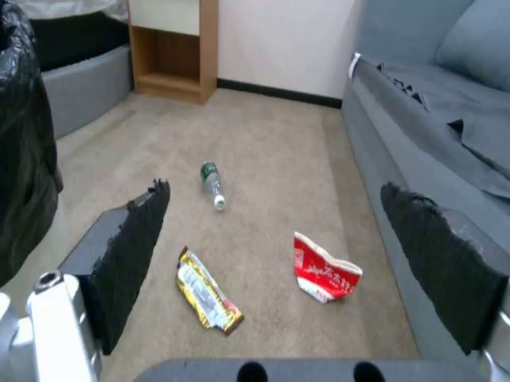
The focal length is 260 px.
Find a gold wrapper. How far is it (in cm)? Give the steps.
Pixel: (209, 290)
Endpoints: (178, 263), (231, 331)
Size in pixels = √((231 − 178)² + (331 − 263)²) = 86 px
True size ≈ 17.9 cm
Distance = focal length × true size ÷ size in pixels = 260 × 17.9 ÷ 86 = 54.1 cm
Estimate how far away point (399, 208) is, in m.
0.112
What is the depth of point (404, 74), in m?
0.914
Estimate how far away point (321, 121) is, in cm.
146.9
